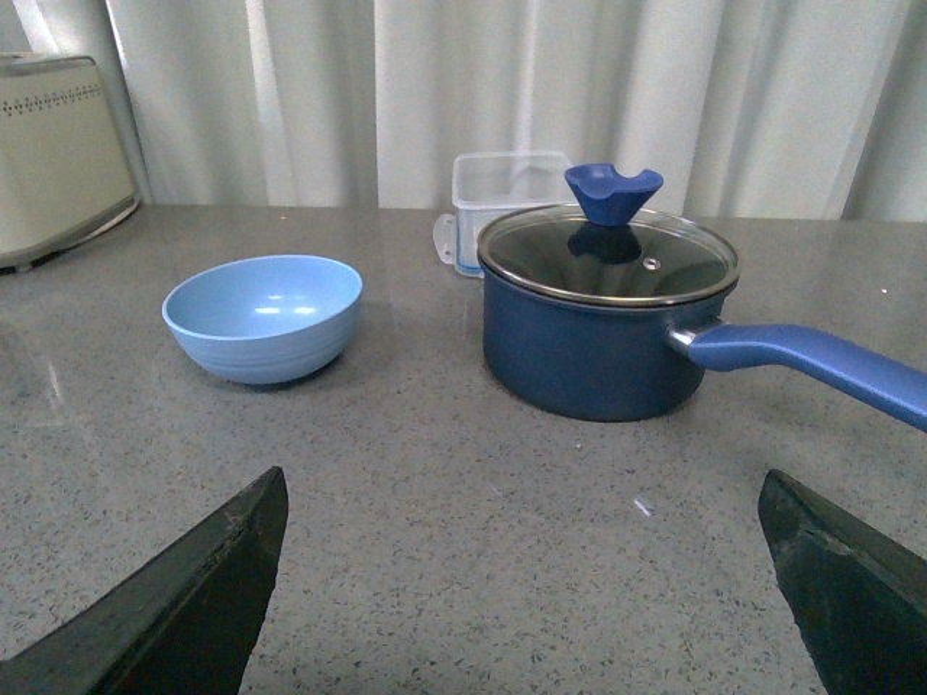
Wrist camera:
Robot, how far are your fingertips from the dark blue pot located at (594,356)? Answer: ~24.7 centimeters.
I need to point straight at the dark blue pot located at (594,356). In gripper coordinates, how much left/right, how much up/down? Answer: 6.7 centimeters right, 10.0 centimeters down.
